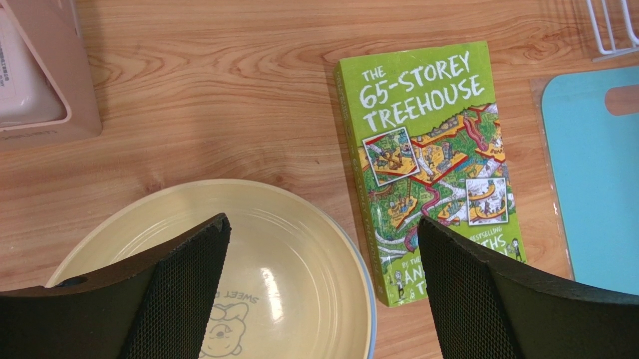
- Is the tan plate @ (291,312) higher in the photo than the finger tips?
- no
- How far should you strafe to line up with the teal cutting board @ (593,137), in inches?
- right: 11.0 in
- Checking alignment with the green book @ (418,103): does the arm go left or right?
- right
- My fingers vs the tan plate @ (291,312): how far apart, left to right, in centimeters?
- left: 2.3 cm
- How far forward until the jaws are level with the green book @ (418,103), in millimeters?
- 136 mm
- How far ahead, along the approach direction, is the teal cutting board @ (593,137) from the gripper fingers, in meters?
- 0.171 m
